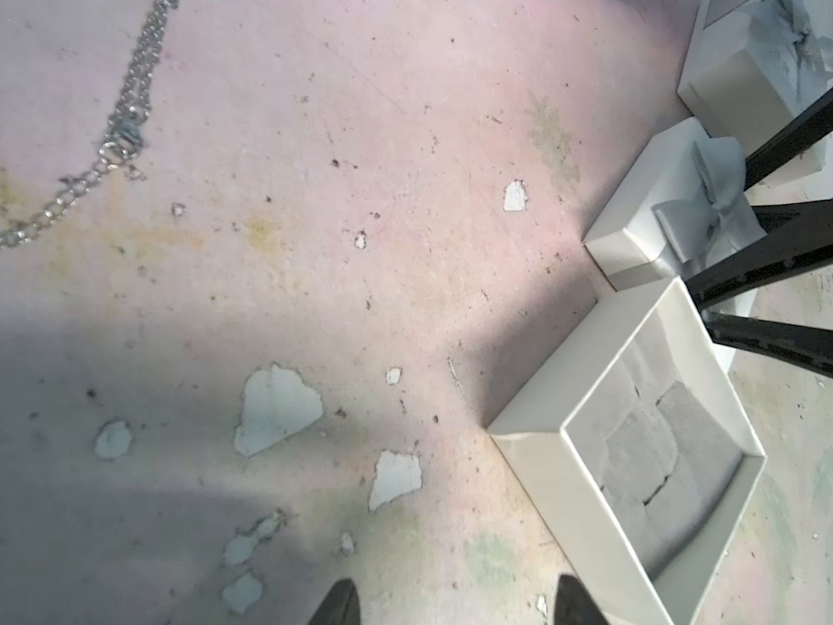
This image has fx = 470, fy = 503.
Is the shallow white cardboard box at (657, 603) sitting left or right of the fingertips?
right
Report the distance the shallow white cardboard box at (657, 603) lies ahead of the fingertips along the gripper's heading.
0.017 meters
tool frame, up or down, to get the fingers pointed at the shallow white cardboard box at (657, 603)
down
